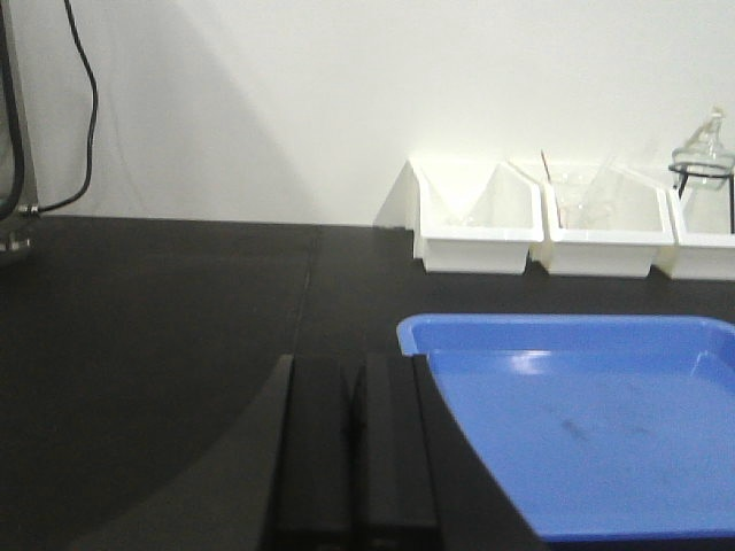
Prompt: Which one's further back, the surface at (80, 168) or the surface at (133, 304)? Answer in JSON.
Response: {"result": "surface at (80, 168)"}

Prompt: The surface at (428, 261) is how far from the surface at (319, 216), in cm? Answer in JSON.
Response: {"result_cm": 26.2}

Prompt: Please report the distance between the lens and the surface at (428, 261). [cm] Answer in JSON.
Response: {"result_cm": 74.7}

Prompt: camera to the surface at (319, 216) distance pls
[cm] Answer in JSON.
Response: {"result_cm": 94.5}

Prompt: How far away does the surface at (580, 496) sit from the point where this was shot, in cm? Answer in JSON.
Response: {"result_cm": 36.8}

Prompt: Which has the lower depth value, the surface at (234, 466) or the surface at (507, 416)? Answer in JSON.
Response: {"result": "surface at (234, 466)"}

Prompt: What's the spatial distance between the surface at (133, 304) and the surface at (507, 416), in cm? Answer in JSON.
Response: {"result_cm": 40.8}

